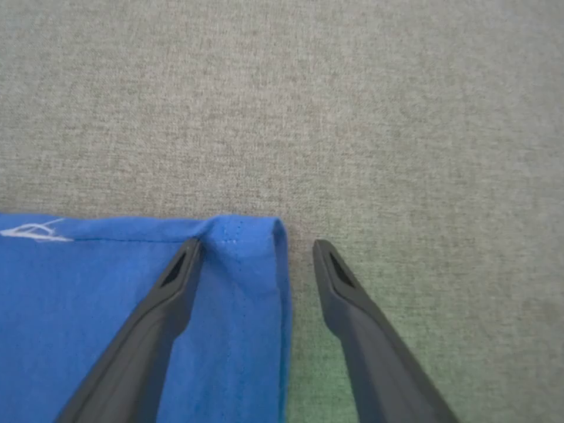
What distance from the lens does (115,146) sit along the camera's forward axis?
111 millimetres

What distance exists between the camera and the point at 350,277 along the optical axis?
88 mm

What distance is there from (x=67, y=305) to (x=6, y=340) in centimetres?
2.2

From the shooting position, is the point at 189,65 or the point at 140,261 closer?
the point at 140,261

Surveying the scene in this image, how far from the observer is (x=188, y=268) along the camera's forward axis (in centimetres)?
8.7

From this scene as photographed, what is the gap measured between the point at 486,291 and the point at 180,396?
0.12 m

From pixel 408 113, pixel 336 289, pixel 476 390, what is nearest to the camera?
pixel 336 289

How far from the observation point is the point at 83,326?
9.0cm

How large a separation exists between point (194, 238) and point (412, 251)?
0.08 m

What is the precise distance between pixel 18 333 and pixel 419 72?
196mm

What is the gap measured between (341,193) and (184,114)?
7.3 centimetres

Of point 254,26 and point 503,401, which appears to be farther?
point 254,26

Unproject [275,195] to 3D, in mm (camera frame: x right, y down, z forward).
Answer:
(-3, -6, 114)

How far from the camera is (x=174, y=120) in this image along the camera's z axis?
117 mm

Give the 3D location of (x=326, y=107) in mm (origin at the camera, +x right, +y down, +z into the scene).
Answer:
(20, -46, 129)

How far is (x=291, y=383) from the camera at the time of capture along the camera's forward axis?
9.8 cm

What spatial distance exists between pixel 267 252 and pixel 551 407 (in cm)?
12.3

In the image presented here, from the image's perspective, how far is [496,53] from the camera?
0.16 m

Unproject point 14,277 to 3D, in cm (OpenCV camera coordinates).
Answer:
(-9.1, 2.3, 9.0)

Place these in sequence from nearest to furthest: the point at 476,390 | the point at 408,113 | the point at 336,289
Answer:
the point at 336,289 → the point at 476,390 → the point at 408,113

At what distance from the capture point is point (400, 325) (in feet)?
0.35

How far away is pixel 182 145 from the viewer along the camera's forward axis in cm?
11.5

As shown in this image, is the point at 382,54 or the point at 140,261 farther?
the point at 382,54
